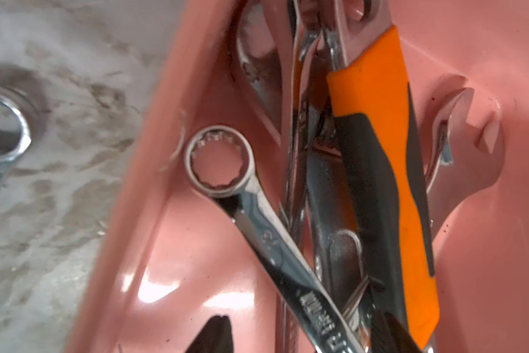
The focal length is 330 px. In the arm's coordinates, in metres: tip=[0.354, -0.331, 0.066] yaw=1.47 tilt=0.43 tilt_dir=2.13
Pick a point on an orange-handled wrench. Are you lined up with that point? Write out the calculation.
Orange-handled wrench: at (377, 153)
Spot straight below the gripper: (300, 322)
Error right in the picture: about 0.022 m
Error up in the picture: about 0.047 m
Picture right, in the arm's axes = (cos(yaw), sin(yaw)) = (cos(1.47), sin(1.47)) = (0.101, 0.995)
Picture up, in the arm's axes = (-sin(yaw), cos(yaw)) = (-0.995, 0.101)
Move = error right * picture right + error up * picture up = 0.022 * (0.101, 0.995) + 0.047 * (-0.995, 0.101) = (-0.045, 0.027) m
Goal = tip + move = (0.354, -0.331) + (-0.045, 0.027) = (0.309, -0.304) m
Length of the move = sqrt((-0.045)^2 + 0.027^2) = 0.052 m
Lined up (within 0.02 m)? 0.052 >= 0.02, so no
